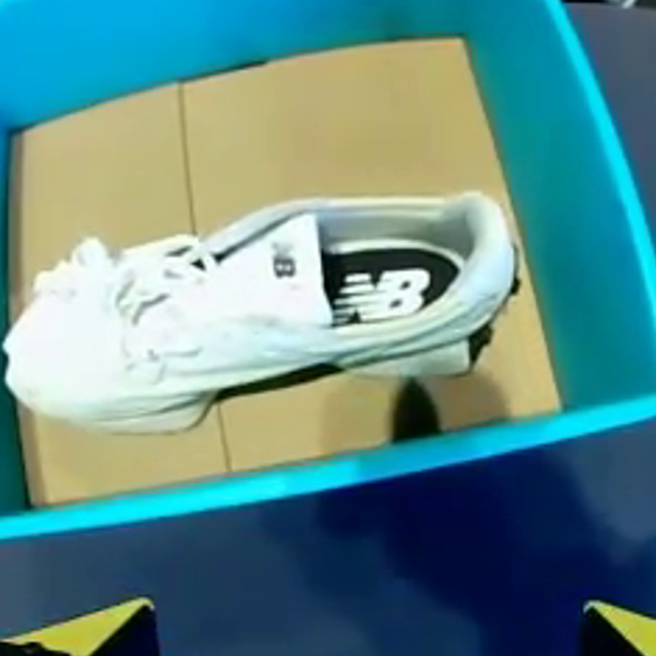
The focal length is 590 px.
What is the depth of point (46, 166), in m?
0.359
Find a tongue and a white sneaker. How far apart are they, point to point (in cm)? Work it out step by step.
Tongue: pixel (272, 277), depth ≈ 25.0 cm
White sneaker: pixel (129, 339), depth ≈ 27.0 cm
Offset in the image plane ≈ 7.9 cm
Depth offset = 27.0 - 25.0 = 2.0 cm
Total distance = √(offset in the image plane² + depth offset²) = √(7.9² + 2.0²) = 8.1 cm
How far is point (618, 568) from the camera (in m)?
0.357
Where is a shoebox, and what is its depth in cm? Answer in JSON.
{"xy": [194, 6], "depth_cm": 29.4}
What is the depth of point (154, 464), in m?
0.349
